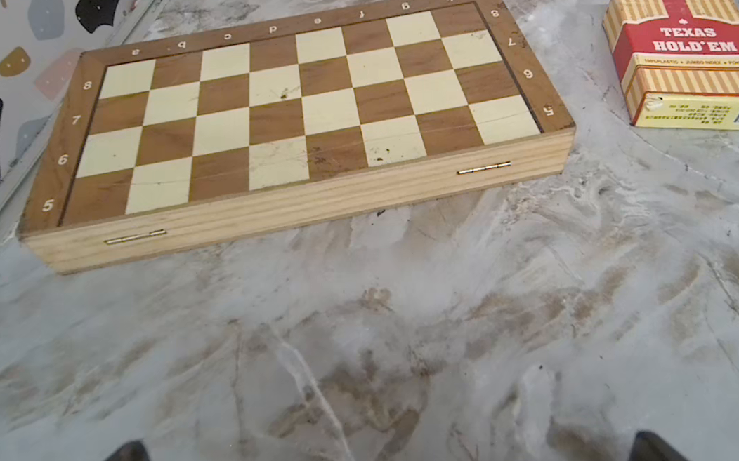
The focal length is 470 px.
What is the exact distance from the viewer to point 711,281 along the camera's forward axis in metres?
0.188

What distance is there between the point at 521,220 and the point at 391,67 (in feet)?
0.314

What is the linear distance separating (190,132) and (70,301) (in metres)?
0.084

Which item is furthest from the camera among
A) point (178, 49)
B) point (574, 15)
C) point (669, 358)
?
point (574, 15)

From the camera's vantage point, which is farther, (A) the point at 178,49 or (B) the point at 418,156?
(A) the point at 178,49

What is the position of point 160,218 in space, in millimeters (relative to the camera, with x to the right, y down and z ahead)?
(-86, -5, 200)

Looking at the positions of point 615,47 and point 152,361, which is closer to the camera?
point 152,361

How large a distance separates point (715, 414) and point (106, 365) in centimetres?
22.6

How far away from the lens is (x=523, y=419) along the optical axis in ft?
0.553

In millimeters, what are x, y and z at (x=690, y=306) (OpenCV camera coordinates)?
(127, 28, 183)

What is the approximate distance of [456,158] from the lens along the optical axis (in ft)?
0.659

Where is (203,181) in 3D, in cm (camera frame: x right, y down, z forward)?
(-7.0, -2.0, 20.4)

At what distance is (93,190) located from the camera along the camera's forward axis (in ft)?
0.678

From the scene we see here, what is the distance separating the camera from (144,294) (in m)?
0.212

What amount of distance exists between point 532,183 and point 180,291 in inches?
6.53

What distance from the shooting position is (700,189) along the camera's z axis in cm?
21.1

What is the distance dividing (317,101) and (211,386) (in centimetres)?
12.4

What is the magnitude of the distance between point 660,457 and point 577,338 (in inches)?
3.99

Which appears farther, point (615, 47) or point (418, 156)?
point (615, 47)

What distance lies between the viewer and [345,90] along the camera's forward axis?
22.7 centimetres

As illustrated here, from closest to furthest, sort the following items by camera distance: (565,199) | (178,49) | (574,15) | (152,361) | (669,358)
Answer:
1. (669,358)
2. (152,361)
3. (565,199)
4. (178,49)
5. (574,15)

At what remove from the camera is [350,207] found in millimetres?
212

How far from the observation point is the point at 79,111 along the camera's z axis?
237mm
